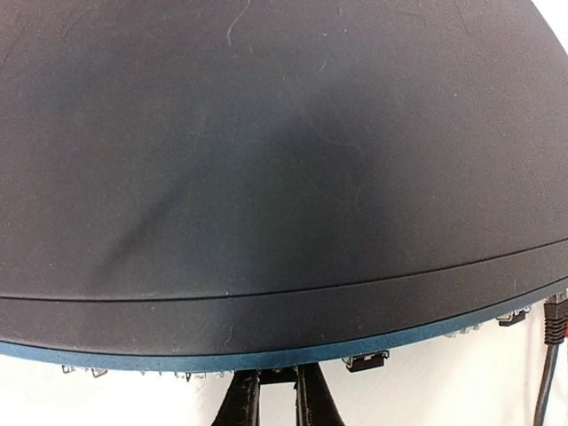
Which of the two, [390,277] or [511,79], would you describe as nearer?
[390,277]

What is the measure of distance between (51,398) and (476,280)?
18.7 cm

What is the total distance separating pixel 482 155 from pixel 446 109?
0.022 metres

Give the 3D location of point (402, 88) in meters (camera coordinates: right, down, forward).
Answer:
(0.045, -0.045, 0.097)

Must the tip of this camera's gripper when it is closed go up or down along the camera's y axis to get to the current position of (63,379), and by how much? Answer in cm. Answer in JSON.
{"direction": "down", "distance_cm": 2.5}

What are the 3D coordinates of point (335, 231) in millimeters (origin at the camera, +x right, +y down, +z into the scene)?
(16, 5, 86)

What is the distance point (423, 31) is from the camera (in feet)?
0.349

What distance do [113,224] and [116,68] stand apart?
0.060 metres

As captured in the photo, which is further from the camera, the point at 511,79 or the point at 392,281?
the point at 511,79

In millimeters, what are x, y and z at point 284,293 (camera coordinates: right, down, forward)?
(2, 22, 81)

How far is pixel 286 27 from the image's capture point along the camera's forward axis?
10.3cm

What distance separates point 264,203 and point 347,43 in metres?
0.071

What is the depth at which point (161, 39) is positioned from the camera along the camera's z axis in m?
0.100

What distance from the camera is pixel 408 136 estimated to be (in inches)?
3.68

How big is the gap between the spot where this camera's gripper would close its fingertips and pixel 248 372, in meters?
0.017

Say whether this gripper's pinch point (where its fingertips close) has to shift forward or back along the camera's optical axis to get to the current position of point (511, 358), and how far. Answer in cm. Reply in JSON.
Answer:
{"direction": "forward", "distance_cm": 2.5}

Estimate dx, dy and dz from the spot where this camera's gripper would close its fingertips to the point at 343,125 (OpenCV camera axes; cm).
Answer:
(2.2, -8.0, 0.1)

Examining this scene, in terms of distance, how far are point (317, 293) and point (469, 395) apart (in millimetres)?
114

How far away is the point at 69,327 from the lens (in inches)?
2.96

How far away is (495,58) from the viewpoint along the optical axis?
0.108 m

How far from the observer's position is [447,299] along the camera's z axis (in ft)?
0.271

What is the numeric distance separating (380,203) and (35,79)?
0.143 meters

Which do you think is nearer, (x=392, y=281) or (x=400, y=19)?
(x=392, y=281)

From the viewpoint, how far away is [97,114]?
0.299ft

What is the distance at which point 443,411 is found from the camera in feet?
0.364
